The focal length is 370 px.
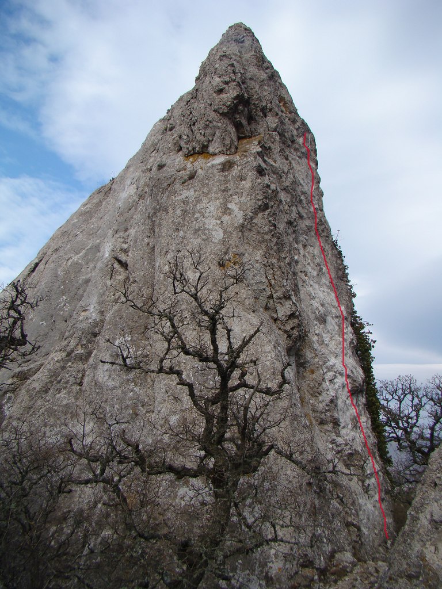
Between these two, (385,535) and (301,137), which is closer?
(385,535)

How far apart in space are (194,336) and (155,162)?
9.21m

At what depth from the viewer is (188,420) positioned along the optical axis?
7.93 metres

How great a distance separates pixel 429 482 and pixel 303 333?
640cm

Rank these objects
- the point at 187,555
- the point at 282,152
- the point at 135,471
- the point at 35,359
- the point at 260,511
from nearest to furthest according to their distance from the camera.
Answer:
the point at 187,555, the point at 260,511, the point at 135,471, the point at 35,359, the point at 282,152

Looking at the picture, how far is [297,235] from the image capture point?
1365 cm

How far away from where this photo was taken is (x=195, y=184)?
12.2 meters

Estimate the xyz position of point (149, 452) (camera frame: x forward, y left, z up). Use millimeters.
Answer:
(7355, 1419, -3166)

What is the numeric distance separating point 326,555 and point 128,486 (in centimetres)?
399

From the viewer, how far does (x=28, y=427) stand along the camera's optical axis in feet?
31.7

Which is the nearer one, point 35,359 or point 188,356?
point 188,356

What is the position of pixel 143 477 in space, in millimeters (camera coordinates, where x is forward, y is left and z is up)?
(7160, 1516, -3563)

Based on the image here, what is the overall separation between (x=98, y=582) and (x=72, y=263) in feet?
39.3

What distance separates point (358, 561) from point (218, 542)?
4085 mm

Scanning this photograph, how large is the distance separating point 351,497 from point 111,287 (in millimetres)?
9263

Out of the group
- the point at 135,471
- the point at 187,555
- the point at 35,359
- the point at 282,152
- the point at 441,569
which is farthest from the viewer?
the point at 282,152

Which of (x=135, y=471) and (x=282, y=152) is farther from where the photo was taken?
(x=282, y=152)

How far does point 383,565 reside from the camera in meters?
7.51

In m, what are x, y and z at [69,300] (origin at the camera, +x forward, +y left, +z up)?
(14.22, 5.85, -0.23)

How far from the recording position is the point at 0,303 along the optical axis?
17.1 m

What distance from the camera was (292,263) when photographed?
476 inches

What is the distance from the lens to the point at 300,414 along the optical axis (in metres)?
8.49

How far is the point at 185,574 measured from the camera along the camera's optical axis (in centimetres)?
519
